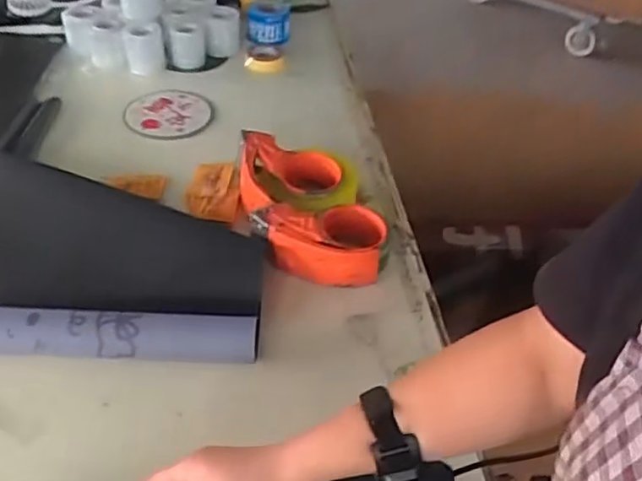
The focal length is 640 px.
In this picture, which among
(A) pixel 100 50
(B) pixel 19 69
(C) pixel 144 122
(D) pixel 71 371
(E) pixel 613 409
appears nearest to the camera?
(E) pixel 613 409

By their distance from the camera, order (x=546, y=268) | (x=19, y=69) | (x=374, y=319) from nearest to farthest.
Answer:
(x=546, y=268)
(x=374, y=319)
(x=19, y=69)

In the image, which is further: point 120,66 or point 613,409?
point 120,66

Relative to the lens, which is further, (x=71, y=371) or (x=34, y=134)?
(x=34, y=134)

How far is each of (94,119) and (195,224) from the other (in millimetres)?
441

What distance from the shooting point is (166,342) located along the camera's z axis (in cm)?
65.1

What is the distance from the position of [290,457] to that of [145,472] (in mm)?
175

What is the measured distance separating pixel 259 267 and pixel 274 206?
0.073 meters

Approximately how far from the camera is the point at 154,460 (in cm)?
60.3

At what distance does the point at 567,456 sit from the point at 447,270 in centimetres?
120.0

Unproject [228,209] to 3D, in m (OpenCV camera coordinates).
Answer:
(-0.122, -0.041, 0.850)

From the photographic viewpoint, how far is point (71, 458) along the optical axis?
59.6 cm

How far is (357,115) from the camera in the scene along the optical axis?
1086 mm

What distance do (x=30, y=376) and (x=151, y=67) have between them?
666 mm

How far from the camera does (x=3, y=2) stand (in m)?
1.201

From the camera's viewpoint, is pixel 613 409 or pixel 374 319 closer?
pixel 613 409

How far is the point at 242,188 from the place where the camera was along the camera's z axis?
85.8cm

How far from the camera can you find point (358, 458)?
0.501 meters

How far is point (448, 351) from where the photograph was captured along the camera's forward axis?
500 millimetres

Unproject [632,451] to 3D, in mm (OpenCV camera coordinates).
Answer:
(135, 91, 279)

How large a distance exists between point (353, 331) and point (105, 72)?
0.724 metres

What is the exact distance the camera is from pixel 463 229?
1.517 m

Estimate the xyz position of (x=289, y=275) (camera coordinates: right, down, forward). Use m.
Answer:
(-0.037, 0.041, 0.758)
